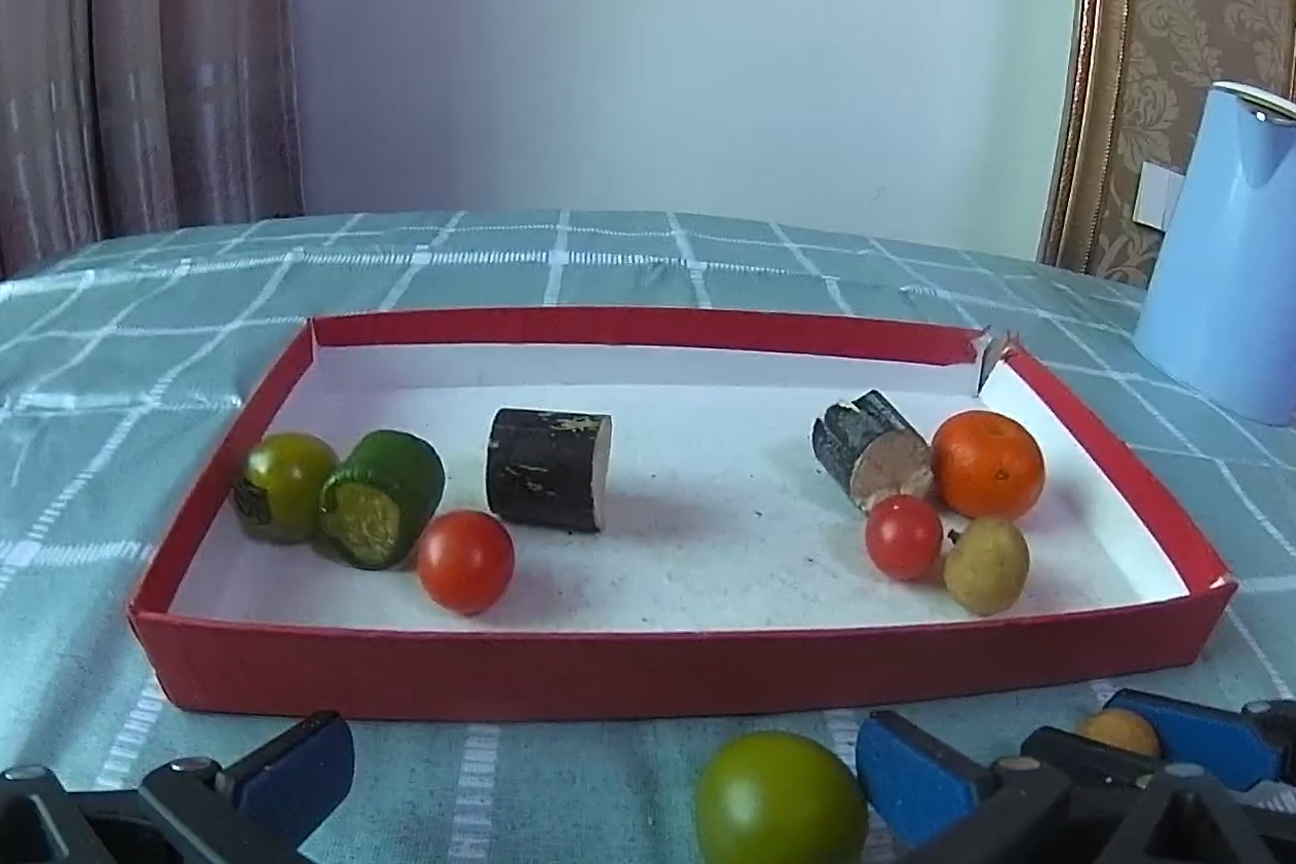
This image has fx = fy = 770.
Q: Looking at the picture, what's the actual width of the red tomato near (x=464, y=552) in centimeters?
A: 2.6 cm
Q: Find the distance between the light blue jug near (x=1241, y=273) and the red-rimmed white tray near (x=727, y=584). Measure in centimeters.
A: 46.7 cm
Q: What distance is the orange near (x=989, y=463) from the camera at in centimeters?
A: 24.5 cm
